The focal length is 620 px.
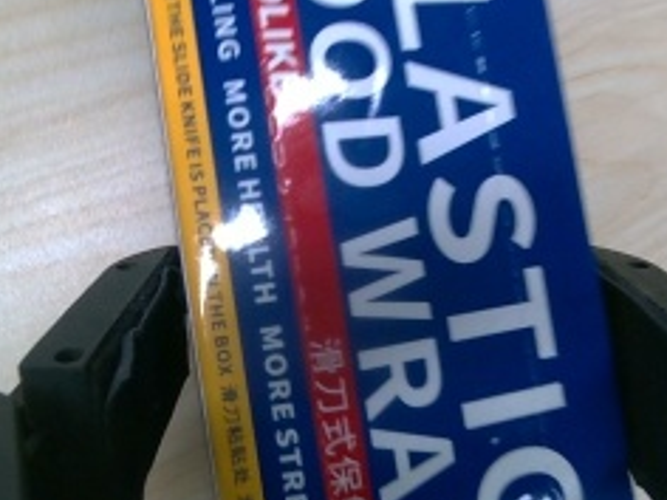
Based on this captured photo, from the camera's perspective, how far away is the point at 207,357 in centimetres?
7.5

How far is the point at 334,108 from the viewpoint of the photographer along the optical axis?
3.06 inches

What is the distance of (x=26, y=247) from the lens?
0.114 metres

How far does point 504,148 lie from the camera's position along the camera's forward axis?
0.264 ft

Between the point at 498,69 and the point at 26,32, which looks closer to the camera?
the point at 498,69

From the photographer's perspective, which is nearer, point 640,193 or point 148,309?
point 148,309

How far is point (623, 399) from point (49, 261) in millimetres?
99

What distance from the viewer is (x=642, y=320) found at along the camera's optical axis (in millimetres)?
77

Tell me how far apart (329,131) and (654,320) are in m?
0.046

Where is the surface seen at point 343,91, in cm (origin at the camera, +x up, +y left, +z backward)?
(2.0, -0.1, -7.8)

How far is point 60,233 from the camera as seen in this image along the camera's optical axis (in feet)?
0.379

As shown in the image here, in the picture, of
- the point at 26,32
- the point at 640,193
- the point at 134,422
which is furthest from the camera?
the point at 640,193

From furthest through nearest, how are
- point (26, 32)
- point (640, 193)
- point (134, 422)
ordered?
point (640, 193)
point (26, 32)
point (134, 422)

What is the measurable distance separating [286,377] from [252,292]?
0.011 meters

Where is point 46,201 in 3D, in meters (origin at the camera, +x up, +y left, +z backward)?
(0.009, 0.055, -0.115)

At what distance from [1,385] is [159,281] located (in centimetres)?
5.0

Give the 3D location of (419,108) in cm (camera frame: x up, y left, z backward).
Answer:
(1.8, -1.1, -7.9)

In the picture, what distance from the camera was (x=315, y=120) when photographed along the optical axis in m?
0.077

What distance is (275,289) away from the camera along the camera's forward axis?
7.5 cm

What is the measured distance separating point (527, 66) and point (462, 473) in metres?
0.053

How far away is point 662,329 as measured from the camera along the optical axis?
0.243 ft

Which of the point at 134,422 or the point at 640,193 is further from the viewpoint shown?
the point at 640,193

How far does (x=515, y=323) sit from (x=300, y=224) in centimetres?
3.0
